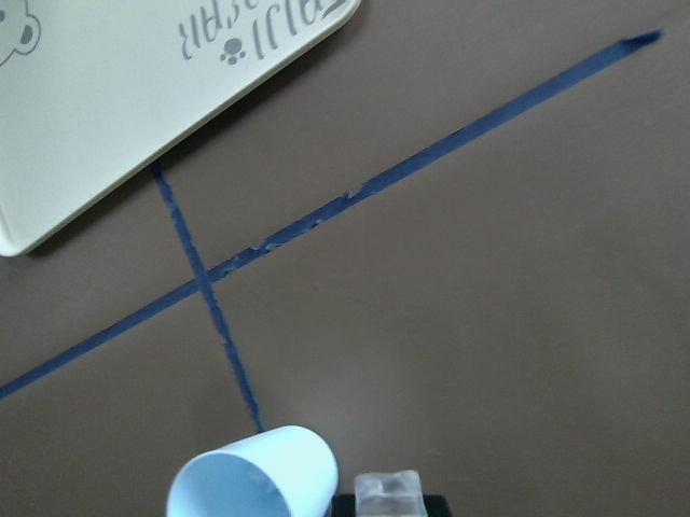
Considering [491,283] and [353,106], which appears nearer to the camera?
[491,283]

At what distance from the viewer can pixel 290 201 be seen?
32.3cm

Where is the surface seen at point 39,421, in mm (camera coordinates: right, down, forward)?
(-246, 132, 398)

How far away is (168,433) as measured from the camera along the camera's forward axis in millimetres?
352

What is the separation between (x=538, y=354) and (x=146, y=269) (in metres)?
0.271

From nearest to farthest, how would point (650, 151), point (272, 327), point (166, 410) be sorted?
point (650, 151)
point (272, 327)
point (166, 410)

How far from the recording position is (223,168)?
0.343 metres

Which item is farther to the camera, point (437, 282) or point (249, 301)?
point (249, 301)

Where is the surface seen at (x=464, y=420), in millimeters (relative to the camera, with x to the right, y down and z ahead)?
(66, 92, 278)

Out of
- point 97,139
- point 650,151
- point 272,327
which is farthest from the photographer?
point 97,139

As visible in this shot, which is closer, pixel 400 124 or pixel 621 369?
pixel 621 369

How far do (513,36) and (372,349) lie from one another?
19.6 centimetres

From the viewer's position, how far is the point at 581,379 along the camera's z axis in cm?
25.8

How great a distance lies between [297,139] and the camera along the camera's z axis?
32.3cm

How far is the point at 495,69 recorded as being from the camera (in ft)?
0.919

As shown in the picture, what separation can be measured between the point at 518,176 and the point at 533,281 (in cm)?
5.8

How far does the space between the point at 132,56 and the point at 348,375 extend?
0.936 feet

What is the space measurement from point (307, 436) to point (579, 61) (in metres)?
0.259

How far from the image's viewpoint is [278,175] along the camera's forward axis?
0.327 metres

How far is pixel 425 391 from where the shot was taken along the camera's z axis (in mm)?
287

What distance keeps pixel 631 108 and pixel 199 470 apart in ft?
0.949

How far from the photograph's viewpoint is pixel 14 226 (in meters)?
0.413

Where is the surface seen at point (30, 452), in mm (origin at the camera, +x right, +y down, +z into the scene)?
(-255, 159, 401)
